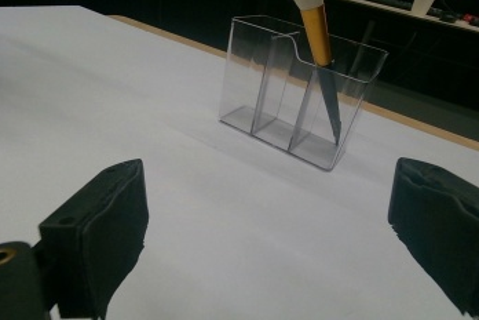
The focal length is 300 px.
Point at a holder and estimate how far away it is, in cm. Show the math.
Pixel: (275, 106)
Edge pixels: (228, 54), (356, 111)
Apparent size = sqrt((356 - 228)^2 + (111 - 54)^2) = 140 px
True size ≈ 12.3 cm
Distance from the camera = focal length * true size / apparent size = 300 * 12.3 / 140 = 26.4 cm
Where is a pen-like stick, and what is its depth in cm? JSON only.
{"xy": [320, 40], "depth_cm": 21.9}
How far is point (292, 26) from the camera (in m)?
0.290
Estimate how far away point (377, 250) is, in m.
0.205
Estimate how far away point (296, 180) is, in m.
0.256
